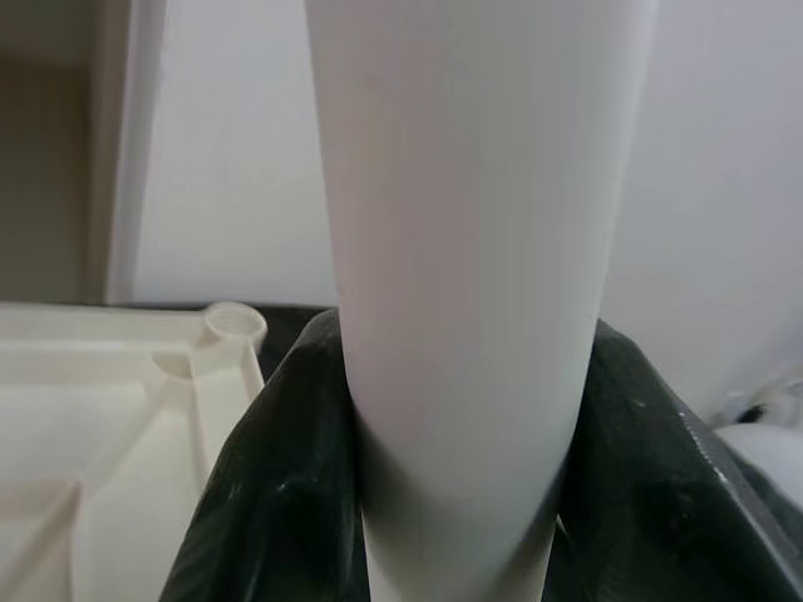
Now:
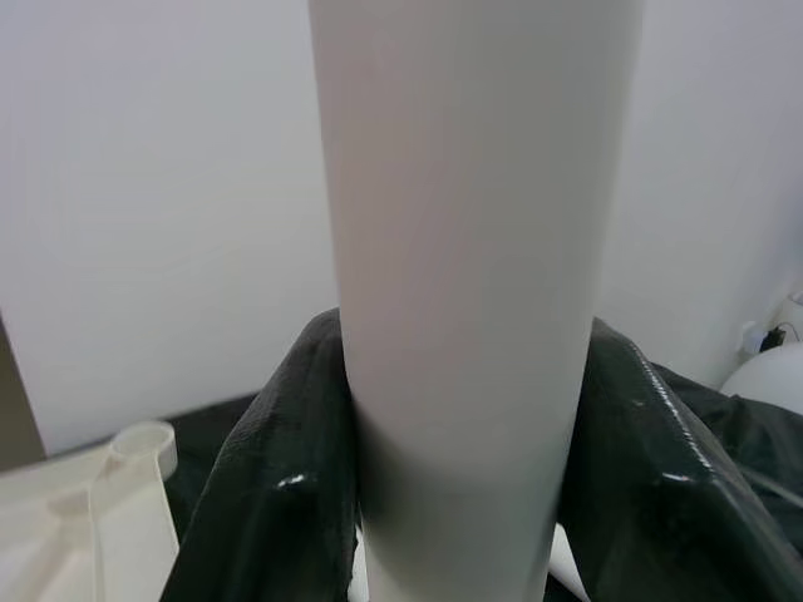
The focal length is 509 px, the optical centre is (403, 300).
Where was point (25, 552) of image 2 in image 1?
[107, 393]
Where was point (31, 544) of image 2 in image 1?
[114, 388]
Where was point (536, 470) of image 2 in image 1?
on the gripper
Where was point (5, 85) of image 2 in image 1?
out of view
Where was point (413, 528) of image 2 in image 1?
on the gripper
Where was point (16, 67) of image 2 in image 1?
out of view
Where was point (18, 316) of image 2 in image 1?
[181, 158]
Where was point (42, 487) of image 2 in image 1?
[140, 336]
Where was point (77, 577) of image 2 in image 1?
[160, 436]
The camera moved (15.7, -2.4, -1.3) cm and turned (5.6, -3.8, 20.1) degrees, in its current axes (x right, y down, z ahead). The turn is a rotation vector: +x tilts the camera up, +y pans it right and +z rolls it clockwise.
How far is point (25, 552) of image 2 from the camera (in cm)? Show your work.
Match in image 1: (107, 393)
Lens distortion: small
With the camera's turn undone = (107, 393) rotated by (-5.6, 3.8, -20.1) degrees = (199, 532)
Parallax in x = 199 - 25 = 174 px
Pixels from centre = 199 - 403 = -204 px
Depth = (focal length * move right - pixels from centre * move ahead) / parallax = (509 * 15.7 - (-204) * (-1.3)) / 174 = (7991.3 - 265.2) / 174 = 7726.1 / 174 = 44.4 cm
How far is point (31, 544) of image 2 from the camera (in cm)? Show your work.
Match in image 1: (114, 388)
Lens distortion: small
With the camera's turn undone = (114, 388) rotated by (-5.6, 3.8, -20.1) degrees = (204, 525)
Parallax in x = 204 - 31 = 173 px
Pixels from centre = 204 - 403 = -199 px
Depth = (focal length * move right - pixels from centre * move ahead) / parallax = (509 * 15.7 - (-199) * (-1.3)) / 173 = (7991.3 - 258.7) / 173 = 7732.6 / 173 = 44.7 cm
